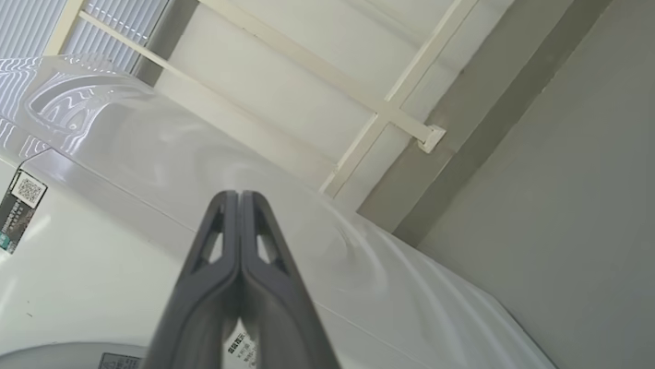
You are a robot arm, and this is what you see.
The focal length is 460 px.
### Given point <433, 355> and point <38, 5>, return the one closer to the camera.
point <433, 355>

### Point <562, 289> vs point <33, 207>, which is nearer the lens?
point <33, 207>

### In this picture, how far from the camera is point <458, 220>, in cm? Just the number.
116.0

